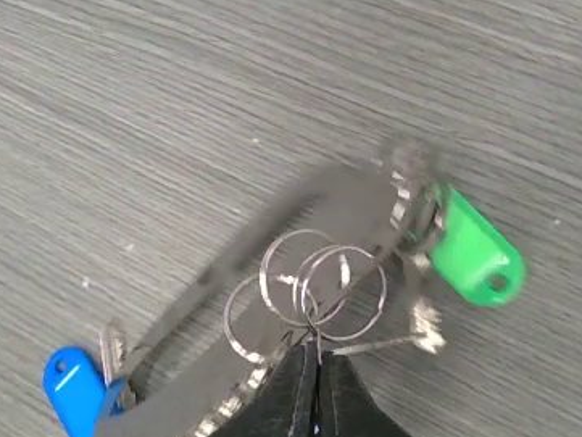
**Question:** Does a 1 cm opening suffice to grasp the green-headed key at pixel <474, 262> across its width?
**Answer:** no

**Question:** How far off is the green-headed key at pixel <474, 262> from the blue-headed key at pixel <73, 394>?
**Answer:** 15.3 cm

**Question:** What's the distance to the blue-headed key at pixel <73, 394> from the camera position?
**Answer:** 23.4 cm

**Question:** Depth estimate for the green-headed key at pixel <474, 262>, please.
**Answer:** 18.7 cm

